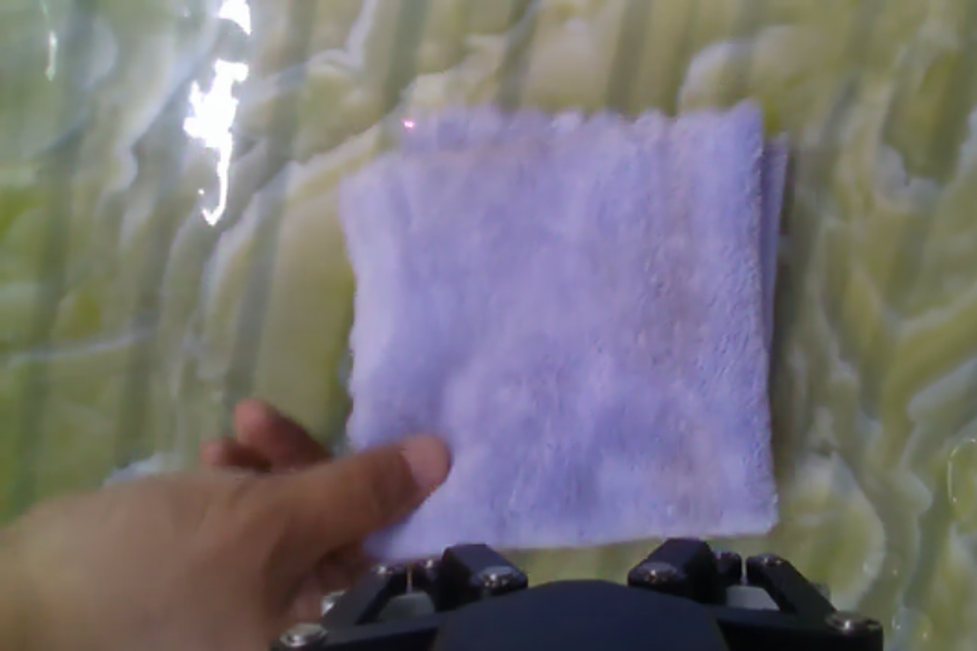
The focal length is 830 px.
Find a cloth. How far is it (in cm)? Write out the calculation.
Location: (562, 238)
Opposite edges: (560, 117), (575, 545)
Size in the image = sqrt((575 - 560)^2 + (545 - 117)^2) = 428 px
True size ≈ 15.7 cm
Depth = focal length * true size / size in the image = 830 * 15.7 / 428 = 30.4 cm
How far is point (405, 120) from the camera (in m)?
0.31
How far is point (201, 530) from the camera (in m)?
0.21
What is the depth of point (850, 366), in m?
0.32
